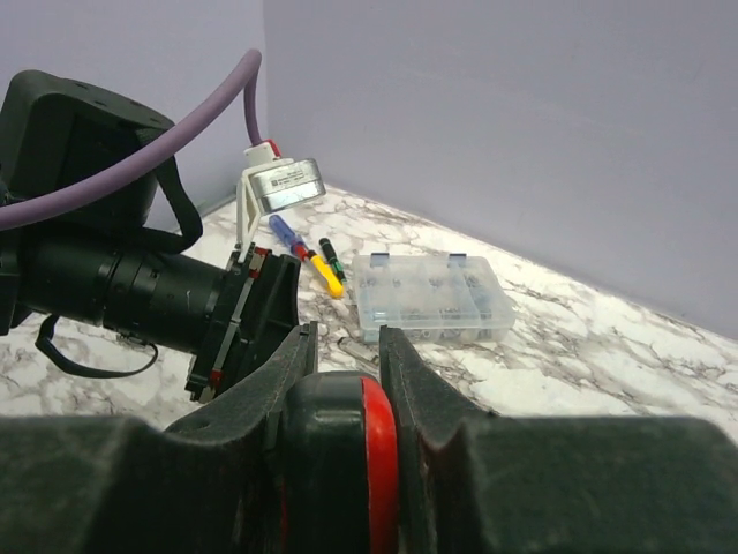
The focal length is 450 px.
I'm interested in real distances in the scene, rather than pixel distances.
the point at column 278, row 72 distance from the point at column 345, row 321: 19.9 inches.
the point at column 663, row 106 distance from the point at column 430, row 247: 14.6 inches.
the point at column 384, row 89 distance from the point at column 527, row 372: 19.4 inches.
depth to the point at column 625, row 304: 27.4 inches.
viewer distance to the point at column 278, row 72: 32.3 inches.
